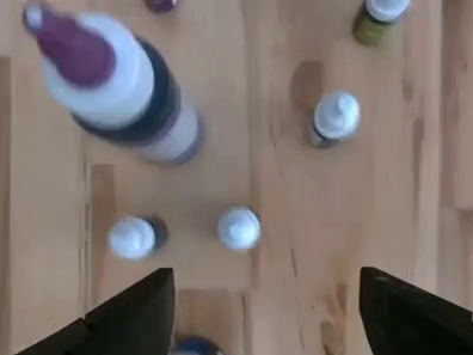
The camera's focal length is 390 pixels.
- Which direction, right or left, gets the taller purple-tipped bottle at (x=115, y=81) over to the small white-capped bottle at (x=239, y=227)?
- Right
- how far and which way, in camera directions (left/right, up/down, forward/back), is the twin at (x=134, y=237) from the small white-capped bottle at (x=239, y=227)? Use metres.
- 0.043 meters left, 0.004 meters down, 0.002 meters back
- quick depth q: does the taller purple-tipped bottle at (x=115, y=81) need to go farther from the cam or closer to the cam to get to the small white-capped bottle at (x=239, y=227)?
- Farther
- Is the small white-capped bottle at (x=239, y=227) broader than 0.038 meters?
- Nope
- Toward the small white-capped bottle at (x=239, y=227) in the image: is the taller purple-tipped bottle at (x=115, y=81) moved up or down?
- Down
